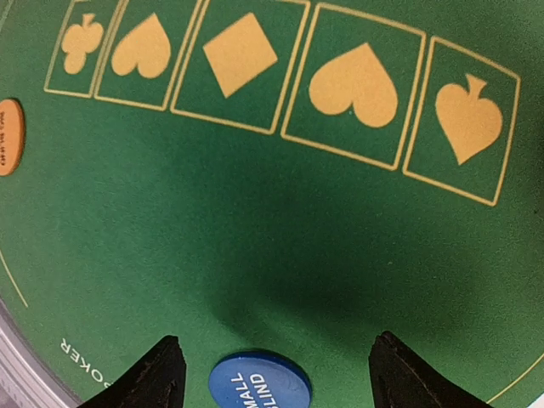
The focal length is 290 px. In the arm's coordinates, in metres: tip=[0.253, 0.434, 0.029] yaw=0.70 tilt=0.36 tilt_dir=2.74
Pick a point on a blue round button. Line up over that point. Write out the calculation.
Blue round button: at (246, 380)
Spot straight below the gripper: (284, 326)
Error right in the picture ≈ -0.017 m
Error up in the picture ≈ -0.030 m
Picture right, in the arm's axes = (cos(yaw), sin(yaw)) = (cos(0.70), sin(0.70)) = (0.765, 0.644)
Picture up, in the arm's axes = (-sin(yaw), cos(yaw)) = (-0.644, 0.765)
Move = error right * picture right + error up * picture up = -0.017 * (0.765, 0.644) + (-0.030) * (-0.644, 0.765) = (0.006, -0.034) m
New position = tip + move = (0.253, 0.434) + (0.006, -0.034) = (0.259, 0.400) m
Length of the move = sqrt(0.006^2 + (-0.034)^2) = 0.035 m
Lined up already (within 0.02 m)? 0.035 >= 0.02, so no
